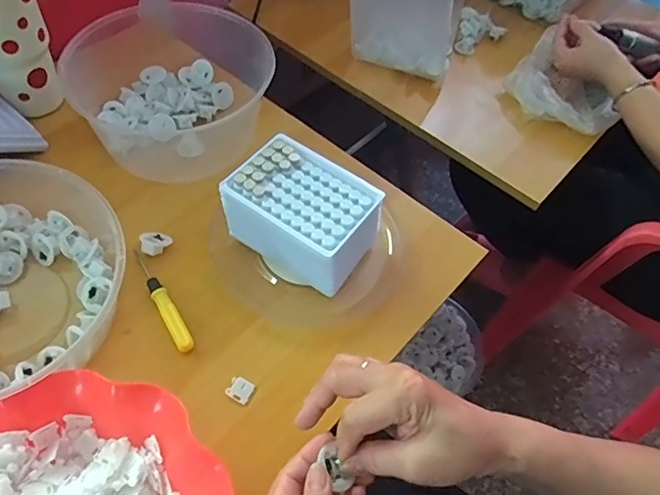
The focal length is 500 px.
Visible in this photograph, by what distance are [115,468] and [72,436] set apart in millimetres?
47

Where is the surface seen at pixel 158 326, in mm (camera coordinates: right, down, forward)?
(-164, 75, 470)

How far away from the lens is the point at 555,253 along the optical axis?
854 millimetres

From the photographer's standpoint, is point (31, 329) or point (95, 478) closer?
point (95, 478)

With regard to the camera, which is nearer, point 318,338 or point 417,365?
point 318,338

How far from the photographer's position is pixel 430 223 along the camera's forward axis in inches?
23.11

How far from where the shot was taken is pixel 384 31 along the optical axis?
2.473 feet

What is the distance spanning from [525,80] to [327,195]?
460 millimetres

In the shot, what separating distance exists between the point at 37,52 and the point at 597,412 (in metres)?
1.190

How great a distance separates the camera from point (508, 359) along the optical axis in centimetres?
113.9

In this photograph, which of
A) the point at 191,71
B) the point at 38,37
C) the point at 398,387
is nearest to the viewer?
the point at 398,387

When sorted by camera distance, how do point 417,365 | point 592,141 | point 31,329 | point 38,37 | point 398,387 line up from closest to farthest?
point 398,387 < point 31,329 < point 38,37 < point 592,141 < point 417,365

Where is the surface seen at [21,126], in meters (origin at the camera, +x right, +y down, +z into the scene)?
(-0.350, -0.138, 0.548)

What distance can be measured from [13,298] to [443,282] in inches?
17.27

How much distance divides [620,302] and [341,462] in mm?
669

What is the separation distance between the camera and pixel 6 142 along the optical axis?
1.721 ft

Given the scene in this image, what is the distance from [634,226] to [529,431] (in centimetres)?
47.9

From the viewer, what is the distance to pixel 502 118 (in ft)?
2.586

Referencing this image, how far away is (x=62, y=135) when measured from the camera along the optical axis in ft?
1.911

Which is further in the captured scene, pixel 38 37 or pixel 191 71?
pixel 191 71

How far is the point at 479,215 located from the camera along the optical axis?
886mm

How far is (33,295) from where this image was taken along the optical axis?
18.76 inches

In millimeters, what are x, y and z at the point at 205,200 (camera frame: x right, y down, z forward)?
(-136, -51, 539)
